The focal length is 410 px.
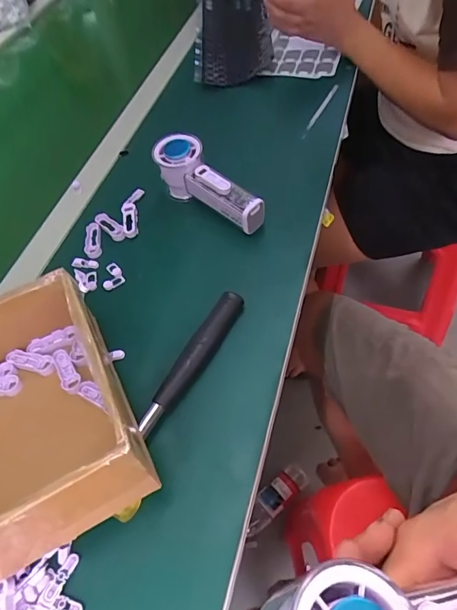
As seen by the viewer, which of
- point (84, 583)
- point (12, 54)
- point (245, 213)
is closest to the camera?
point (84, 583)

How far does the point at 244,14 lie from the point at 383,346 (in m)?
0.643

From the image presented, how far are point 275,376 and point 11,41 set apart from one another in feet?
3.068

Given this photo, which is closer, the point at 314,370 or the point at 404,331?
the point at 404,331

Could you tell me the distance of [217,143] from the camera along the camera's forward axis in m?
0.736

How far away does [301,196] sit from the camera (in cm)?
83.9

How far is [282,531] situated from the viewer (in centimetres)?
91.4

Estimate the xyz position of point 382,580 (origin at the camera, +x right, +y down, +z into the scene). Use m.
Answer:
(0.066, 0.118, 0.176)

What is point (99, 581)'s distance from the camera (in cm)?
30.3

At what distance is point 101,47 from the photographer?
1188 millimetres

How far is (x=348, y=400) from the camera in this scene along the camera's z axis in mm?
538

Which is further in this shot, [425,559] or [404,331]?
[404,331]

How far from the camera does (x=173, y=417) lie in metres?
0.361

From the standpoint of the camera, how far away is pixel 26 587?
0.979 feet

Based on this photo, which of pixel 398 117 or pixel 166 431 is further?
pixel 398 117

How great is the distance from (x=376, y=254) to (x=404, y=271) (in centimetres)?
56.5

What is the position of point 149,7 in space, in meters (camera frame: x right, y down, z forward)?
(-0.183, -0.690, 0.956)

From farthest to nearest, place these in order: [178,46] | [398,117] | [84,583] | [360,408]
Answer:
[178,46] → [398,117] → [360,408] → [84,583]

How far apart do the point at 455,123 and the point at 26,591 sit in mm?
685

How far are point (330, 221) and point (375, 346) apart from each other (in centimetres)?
17.6

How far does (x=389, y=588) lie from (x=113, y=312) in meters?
0.338

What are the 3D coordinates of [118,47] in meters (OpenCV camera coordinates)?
(-0.311, -0.727, 1.161)

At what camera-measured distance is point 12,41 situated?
871mm
